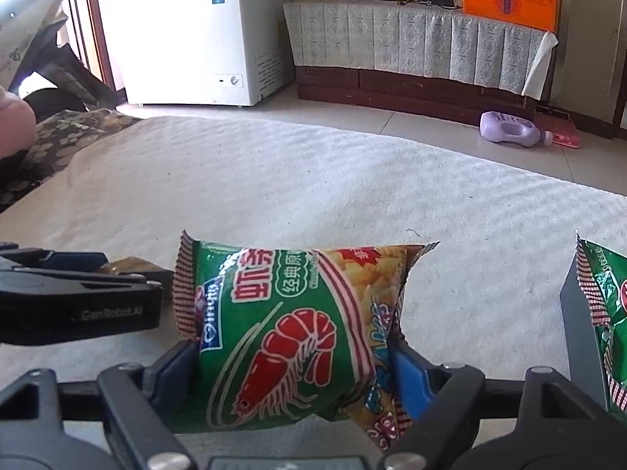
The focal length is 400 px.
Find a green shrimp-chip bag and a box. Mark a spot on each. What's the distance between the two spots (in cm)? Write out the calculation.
Green shrimp-chip bag: pixel (292, 330), depth ≈ 12.5 cm
Box: pixel (582, 345), depth ≈ 18.5 cm
Gap across the image ≈ 17.3 cm
Depth gap = 18.5 − 12.5 = 6.0 cm
Straight-line distance = √(gap across the image² + depth gap²) = √(17.3² + 6.0²) = 18.3 cm
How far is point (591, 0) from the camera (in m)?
1.226
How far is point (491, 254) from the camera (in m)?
0.290
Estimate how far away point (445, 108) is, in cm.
164.2
